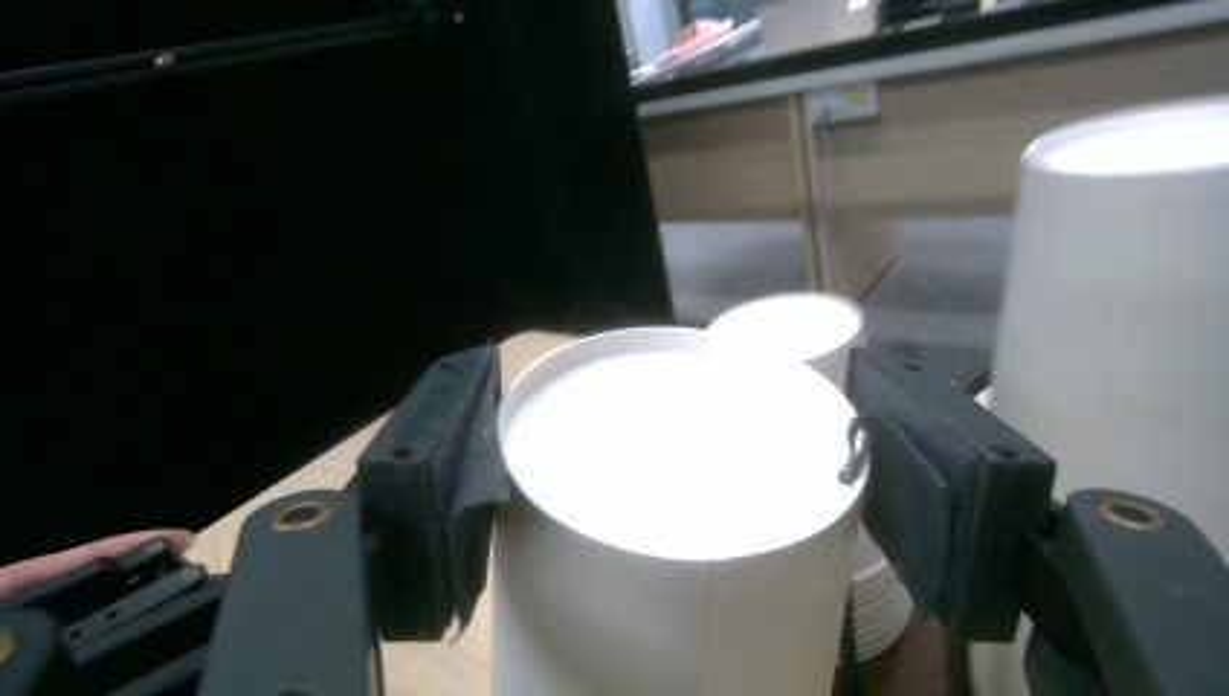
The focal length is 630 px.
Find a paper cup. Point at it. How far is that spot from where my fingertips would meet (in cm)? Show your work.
Where the fingertips would meet: pixel (663, 385), depth ~ 11.2 cm
Paper cup: pixel (676, 529), depth ~ 7.5 cm
Forward = object depth - fingertip depth = 7.5 - 11.2 = -3.7 cm
Right of the fingertips ~ -0.1 cm
Down from the fingertips ~ 1.5 cm
Total distance = sqrt(forward**2 + right**2 + down**2) = sqrt((-3.7)**2 + (-0.1)**2 + 1.5**2) = 4.0 cm
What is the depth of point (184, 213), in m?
1.043
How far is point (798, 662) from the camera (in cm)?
8.0
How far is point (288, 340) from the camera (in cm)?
117.9
